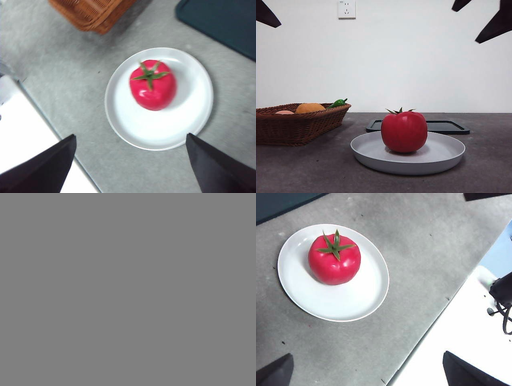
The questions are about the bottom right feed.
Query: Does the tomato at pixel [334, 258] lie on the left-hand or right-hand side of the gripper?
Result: left
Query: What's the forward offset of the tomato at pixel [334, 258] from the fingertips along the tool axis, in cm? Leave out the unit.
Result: 21.2
